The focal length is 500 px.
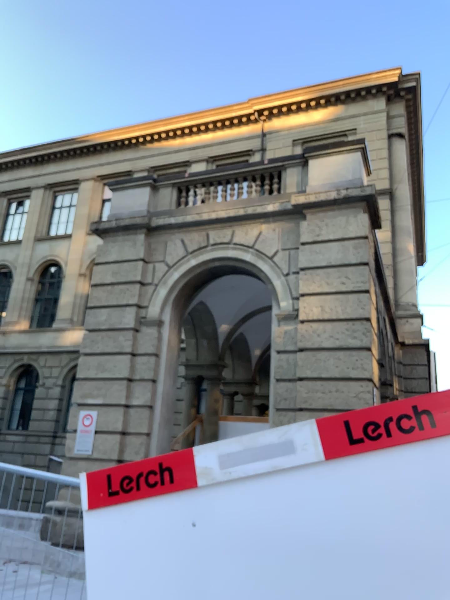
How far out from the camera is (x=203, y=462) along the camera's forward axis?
1.96 m

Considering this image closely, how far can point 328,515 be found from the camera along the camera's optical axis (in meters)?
1.77

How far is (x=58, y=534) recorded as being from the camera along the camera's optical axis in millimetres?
2408

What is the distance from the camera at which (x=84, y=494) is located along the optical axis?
207 cm

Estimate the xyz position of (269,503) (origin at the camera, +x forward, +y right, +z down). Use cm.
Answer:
(185, 17, 77)

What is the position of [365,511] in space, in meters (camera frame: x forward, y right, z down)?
(1.73, 0.49, 0.75)

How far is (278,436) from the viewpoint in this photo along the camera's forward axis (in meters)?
1.89

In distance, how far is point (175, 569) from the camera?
6.17ft

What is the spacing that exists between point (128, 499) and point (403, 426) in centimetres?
109

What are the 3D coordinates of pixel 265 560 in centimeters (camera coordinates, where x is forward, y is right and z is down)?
(179, 14, 95)

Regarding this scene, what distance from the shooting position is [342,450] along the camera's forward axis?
1809mm

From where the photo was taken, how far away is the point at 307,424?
1882mm

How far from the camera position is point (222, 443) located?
1.97 metres

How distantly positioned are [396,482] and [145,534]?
97cm
